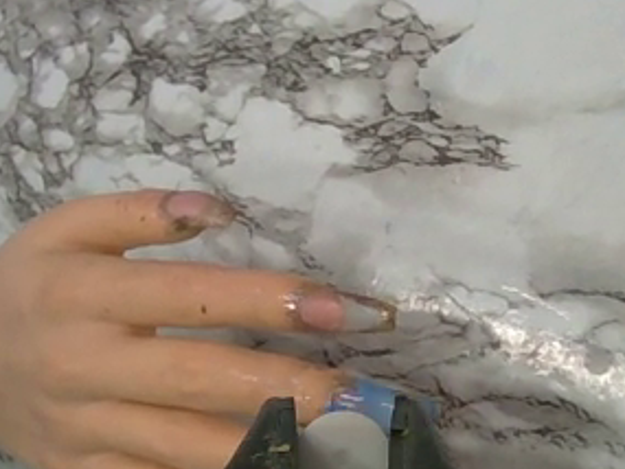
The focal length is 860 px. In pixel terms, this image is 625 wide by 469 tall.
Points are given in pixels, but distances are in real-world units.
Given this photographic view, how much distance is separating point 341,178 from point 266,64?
69 millimetres

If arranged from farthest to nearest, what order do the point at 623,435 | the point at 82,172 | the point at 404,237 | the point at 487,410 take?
1. the point at 82,172
2. the point at 404,237
3. the point at 487,410
4. the point at 623,435

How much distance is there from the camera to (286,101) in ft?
1.15

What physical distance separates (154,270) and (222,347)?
0.03m

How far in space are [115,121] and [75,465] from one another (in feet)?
0.67

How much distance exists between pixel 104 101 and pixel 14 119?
6.6cm

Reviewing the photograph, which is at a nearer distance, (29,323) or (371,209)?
(29,323)

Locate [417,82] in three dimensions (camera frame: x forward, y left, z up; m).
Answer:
(0.316, -0.039, 0.055)

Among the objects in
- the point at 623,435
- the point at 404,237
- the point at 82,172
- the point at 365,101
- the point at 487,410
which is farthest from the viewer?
the point at 82,172

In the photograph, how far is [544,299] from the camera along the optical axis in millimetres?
263

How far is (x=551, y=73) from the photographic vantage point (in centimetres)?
28.5

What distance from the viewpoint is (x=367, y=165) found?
1.045 feet

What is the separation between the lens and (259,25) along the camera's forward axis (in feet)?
1.22

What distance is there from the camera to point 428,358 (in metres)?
0.28

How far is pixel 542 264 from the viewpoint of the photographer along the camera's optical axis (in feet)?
0.88

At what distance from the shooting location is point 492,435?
26.0 cm

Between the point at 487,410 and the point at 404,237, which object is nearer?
the point at 487,410

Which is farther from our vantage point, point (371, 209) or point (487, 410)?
point (371, 209)

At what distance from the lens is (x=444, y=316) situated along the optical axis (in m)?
0.28

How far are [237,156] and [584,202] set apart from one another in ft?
0.49

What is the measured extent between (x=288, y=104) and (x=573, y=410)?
17.0 centimetres

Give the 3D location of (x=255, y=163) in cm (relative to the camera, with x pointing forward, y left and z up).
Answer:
(35.1, 2.2, 2.8)

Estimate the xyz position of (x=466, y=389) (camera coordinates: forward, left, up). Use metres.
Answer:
(0.270, -0.049, -0.049)
